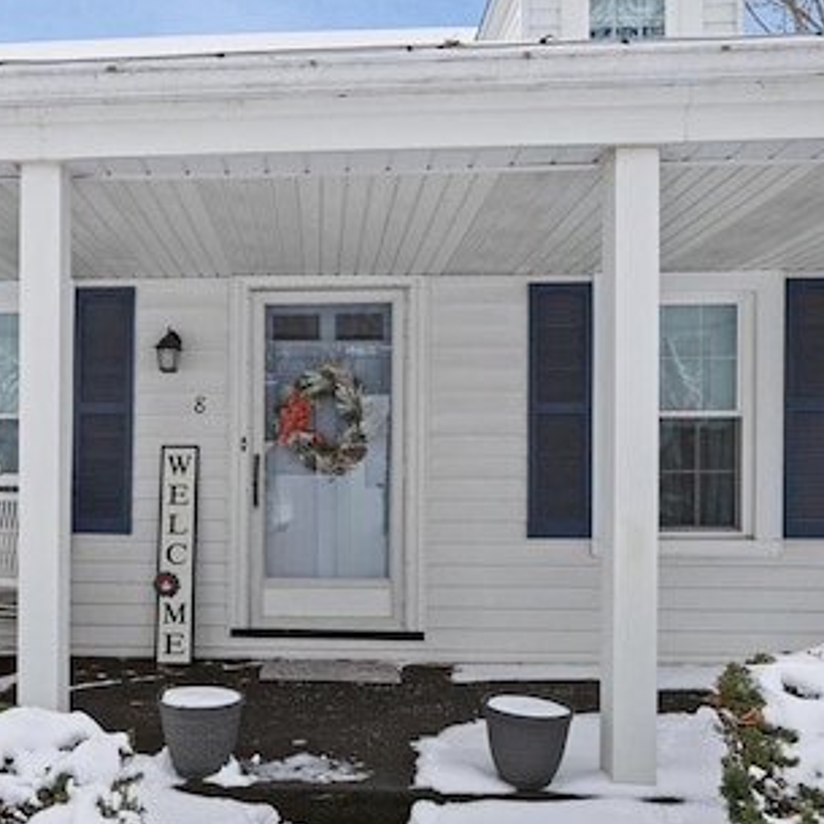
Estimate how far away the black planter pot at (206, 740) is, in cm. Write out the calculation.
Endpoints: (199, 685), (199, 782)
Real size ≈ 33.8 cm
Size in pixels = 782 - 685 = 97 px
Focal length ≈ 990 px
Distance = focal length × real size / size in pixels = 990 × 33.8 / 97 = 345.0 cm
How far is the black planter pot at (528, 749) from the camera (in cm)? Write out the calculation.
Endpoints: (528, 695), (528, 792)
Real size ≈ 32.2 cm
Size in pixels = 792 - 695 = 97 px
Distance = focal length × real size / size in pixels = 990 × 32.2 / 97 = 328.6 cm
